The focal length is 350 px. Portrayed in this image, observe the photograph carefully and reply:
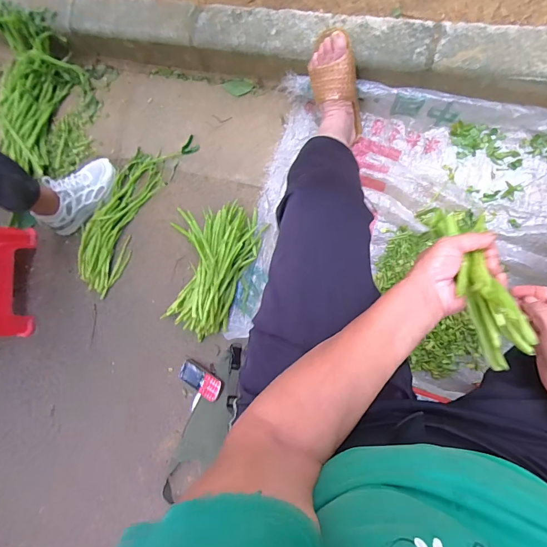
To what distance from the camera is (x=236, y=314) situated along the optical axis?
80.4 cm

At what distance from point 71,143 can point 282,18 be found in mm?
614

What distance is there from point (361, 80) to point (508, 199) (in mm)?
387

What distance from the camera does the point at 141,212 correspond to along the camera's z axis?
0.86 m

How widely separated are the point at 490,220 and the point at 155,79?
85.8 cm

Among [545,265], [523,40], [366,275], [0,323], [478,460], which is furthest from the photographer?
[0,323]

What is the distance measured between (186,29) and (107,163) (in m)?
0.36

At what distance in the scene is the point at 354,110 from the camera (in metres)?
0.73

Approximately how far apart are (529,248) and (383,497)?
669mm

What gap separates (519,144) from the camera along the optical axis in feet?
2.32

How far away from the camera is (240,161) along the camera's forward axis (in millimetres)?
840

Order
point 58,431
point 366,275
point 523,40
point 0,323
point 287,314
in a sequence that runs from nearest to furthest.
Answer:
point 287,314, point 366,275, point 523,40, point 0,323, point 58,431

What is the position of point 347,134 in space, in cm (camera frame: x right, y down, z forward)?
(15.0, -28.4, 70.9)

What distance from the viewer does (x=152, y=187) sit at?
2.863 ft

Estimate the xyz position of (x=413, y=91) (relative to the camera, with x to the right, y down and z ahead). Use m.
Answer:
(0.277, -0.361, 0.688)

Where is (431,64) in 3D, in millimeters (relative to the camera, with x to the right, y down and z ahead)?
(292, -385, 640)

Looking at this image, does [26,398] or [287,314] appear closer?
[287,314]

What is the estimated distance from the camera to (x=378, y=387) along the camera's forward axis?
1.093 ft

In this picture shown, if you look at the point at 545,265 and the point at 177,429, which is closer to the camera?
the point at 545,265

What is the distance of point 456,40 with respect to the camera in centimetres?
62.6

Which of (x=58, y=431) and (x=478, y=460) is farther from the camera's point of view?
(x=58, y=431)

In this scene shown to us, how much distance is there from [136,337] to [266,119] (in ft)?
2.02

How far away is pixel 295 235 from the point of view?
40.2 centimetres
